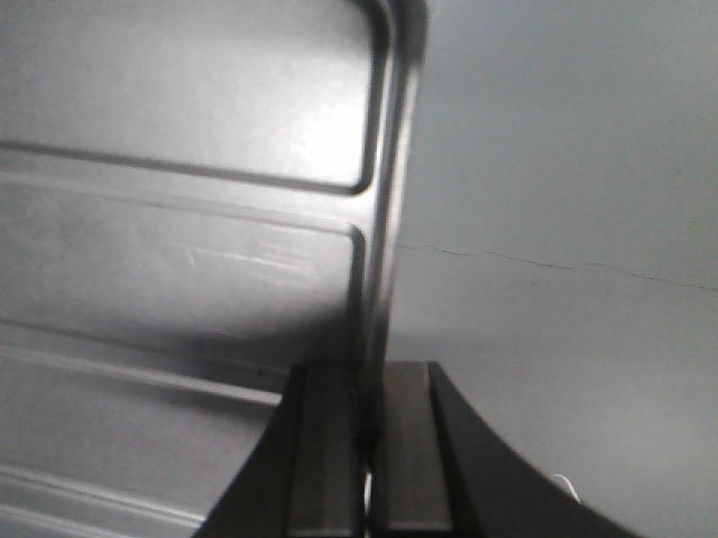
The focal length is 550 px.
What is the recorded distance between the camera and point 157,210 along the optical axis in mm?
114

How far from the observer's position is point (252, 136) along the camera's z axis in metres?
0.116

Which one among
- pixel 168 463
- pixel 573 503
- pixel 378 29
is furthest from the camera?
pixel 168 463

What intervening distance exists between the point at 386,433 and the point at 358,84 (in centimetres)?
6.6

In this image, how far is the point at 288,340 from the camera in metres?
0.120

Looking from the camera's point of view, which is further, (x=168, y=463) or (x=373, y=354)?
(x=168, y=463)

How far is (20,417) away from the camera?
138 mm

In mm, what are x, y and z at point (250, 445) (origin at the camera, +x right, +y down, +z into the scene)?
(-25, 46, 132)

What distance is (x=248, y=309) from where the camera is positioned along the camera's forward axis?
12.0 centimetres

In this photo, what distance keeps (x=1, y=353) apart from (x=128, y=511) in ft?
0.168

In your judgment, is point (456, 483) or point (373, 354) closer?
point (456, 483)

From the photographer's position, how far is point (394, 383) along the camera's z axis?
0.102m

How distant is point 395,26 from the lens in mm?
105

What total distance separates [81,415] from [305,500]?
0.283 ft

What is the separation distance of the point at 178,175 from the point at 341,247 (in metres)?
0.038

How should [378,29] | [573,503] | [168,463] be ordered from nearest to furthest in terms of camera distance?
[573,503] < [378,29] < [168,463]

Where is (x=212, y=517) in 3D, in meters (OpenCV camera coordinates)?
(-0.018, 0.033, 0.069)

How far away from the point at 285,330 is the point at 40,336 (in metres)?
0.059

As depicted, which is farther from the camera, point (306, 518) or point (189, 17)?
point (189, 17)

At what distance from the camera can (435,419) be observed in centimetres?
9.2

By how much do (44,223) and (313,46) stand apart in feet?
0.227

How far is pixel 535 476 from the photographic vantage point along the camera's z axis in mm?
74

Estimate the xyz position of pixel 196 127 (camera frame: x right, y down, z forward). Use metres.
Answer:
(-0.034, -0.026, 0.116)
